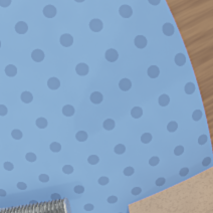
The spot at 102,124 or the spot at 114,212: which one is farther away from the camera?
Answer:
the spot at 114,212
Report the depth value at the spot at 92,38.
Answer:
139 mm
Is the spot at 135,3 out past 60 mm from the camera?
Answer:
yes
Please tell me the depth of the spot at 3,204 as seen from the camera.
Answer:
171 mm
